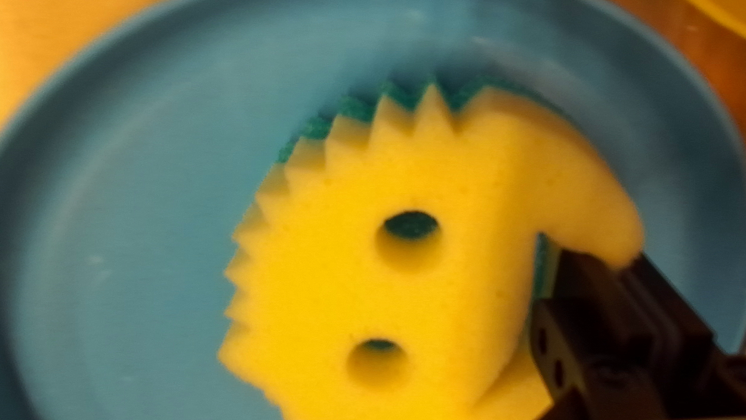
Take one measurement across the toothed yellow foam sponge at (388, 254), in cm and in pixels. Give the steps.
Actual size ≈ 7.0 cm
Edge pixels: (264, 181), (522, 334)
Size in the image = √((522 − 264)² + (334 − 181)²) = 300 px
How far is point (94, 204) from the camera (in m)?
0.17
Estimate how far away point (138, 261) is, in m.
0.19
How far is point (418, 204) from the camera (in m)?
0.14
